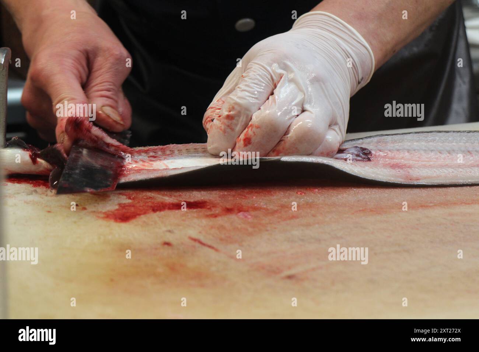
straight-line distance the white latex glove near (292, 90) to the knife near (91, 168) (centimeters) = 17.0
which farther the surface at (297, 181) vs the surface at (388, 290) = surface at (297, 181)
the knife depth estimate (centimeters) = 50.1
